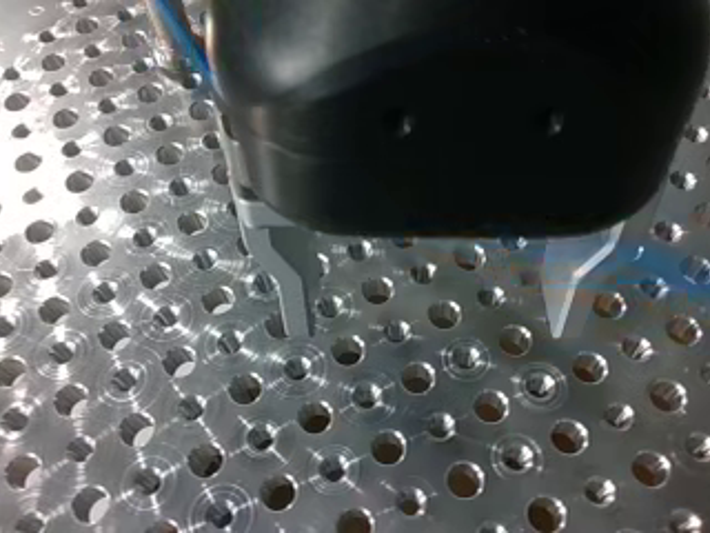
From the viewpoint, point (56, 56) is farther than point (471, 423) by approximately 7.7cm.
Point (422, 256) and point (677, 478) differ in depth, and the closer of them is point (677, 478).
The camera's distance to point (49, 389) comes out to 18.0cm.
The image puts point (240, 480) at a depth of 16.5cm.
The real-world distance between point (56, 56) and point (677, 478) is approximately 23.7cm.
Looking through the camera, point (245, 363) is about 18.1cm away.
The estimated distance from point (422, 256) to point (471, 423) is 5.1cm.
